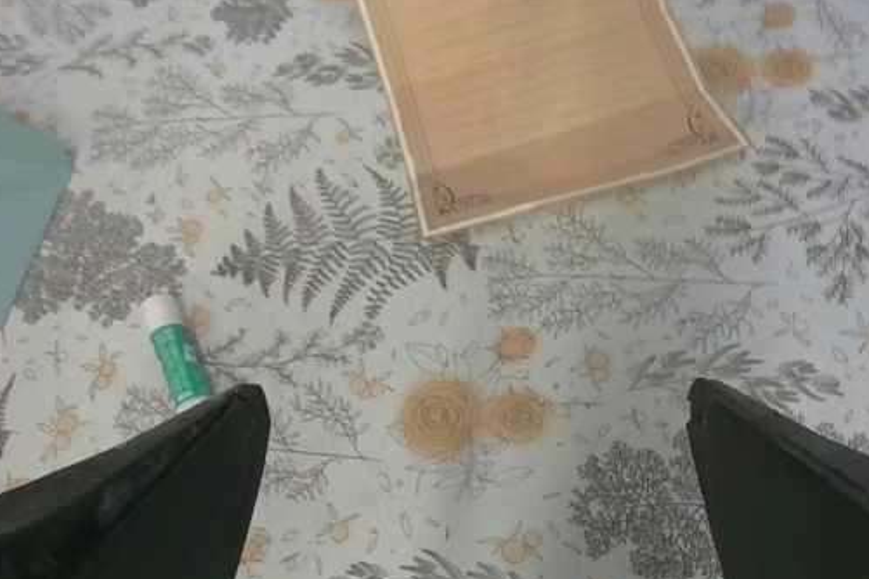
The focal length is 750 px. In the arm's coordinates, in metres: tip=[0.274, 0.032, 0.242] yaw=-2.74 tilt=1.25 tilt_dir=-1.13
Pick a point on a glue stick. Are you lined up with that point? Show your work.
Glue stick: pixel (169, 349)
Going straight down, the gripper lands at: (544, 517)
Offset right in the image ≈ -0.200 m
Offset up in the image ≈ 0.089 m
Image right, in the arm's axes = (cos(yaw), sin(yaw)) = (cos(-2.74), sin(-2.74)) = (-0.920, -0.391)
Image up, in the arm's axes = (-sin(yaw), cos(yaw)) = (0.391, -0.920)
Move = offset right × image right + offset up × image up = -0.200 × (-0.920, -0.391) + 0.089 × (0.391, -0.920) = (0.219, -0.004) m
New position = tip + move = (0.274, 0.032) + (0.219, -0.004) = (0.493, 0.028) m
Length of the move = √(0.219² + (-0.004)²) = 0.219 m
Lined up (within 0.02 m)? 0.219 ≥ 0.02, so no
